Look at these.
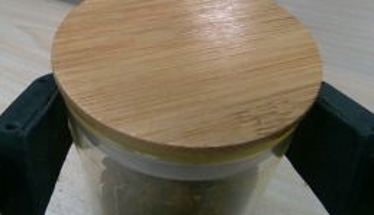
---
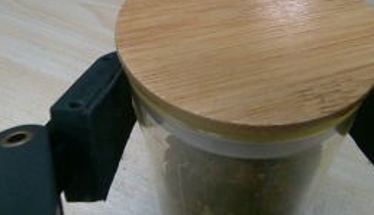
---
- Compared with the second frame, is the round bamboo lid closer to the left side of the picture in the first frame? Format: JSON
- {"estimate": "yes"}
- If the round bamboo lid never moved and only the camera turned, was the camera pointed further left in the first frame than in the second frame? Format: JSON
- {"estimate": "no"}
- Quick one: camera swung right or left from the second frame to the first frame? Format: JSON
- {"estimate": "right"}
